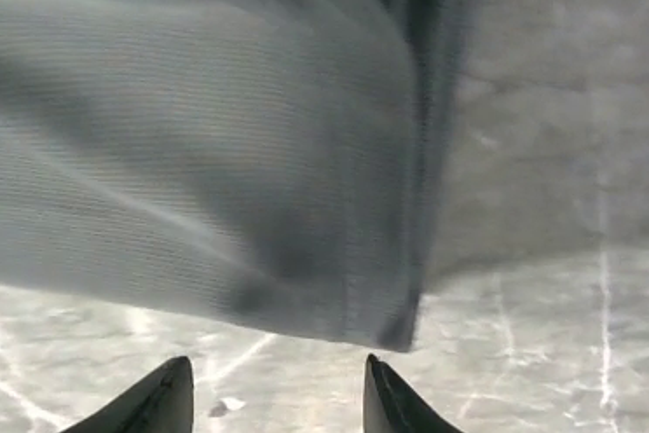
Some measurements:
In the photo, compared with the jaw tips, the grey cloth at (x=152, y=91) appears higher.
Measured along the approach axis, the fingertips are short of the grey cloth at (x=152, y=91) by 1 in.
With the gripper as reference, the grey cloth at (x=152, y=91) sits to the left.
